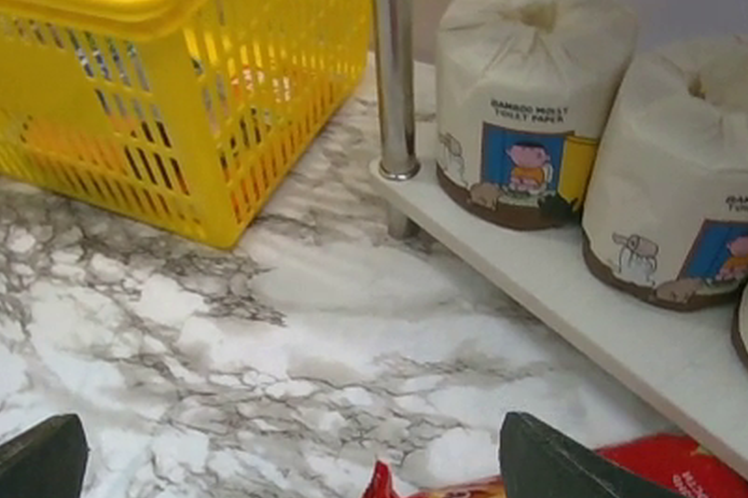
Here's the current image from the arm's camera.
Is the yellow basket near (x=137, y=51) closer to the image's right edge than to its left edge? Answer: no
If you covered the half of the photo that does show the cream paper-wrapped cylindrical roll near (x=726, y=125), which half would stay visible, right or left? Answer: left
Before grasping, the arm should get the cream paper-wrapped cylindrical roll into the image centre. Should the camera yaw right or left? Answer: right
